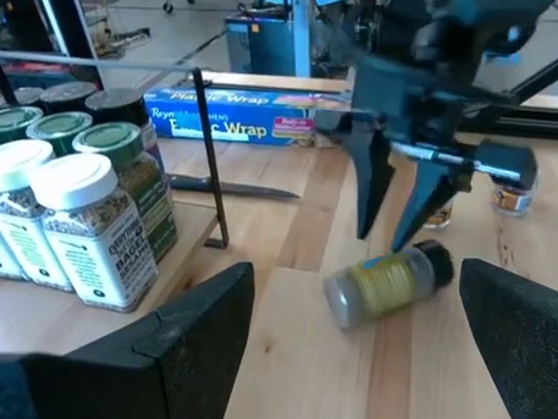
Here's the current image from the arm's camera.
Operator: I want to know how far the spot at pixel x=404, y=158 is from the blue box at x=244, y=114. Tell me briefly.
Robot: About 0.231 metres.
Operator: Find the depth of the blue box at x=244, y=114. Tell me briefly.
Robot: Somewhere near 0.564 metres.
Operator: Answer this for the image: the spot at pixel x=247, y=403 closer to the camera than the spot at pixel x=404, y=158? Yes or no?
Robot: Yes
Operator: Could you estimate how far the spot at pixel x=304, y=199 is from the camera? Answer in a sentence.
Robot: I'd say 0.468 metres.
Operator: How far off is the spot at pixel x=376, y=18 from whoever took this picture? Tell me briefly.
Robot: 0.264 metres.
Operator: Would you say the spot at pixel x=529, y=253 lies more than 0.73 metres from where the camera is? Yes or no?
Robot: No
